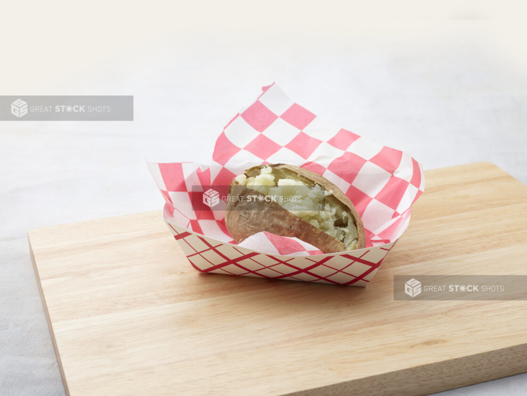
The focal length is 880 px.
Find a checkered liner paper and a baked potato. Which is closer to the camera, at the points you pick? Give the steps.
Checkered liner paper: pixel (304, 149), depth ≈ 77.3 cm
Baked potato: pixel (290, 214), depth ≈ 66.3 cm
Depths: 66.3 < 77.3
Answer: baked potato
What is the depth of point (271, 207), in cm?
67.1
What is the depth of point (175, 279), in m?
0.693
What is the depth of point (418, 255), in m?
0.723
